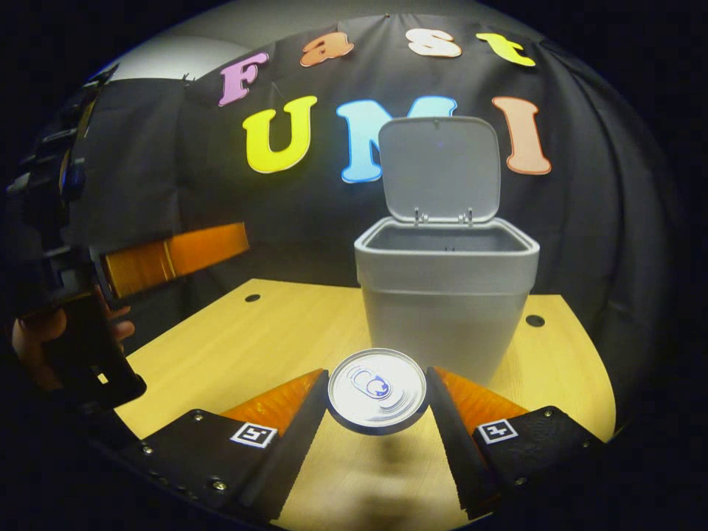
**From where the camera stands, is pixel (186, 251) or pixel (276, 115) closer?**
pixel (186, 251)

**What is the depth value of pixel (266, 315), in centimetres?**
~60.7 centimeters

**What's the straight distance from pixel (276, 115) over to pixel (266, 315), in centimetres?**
~72.5 centimeters

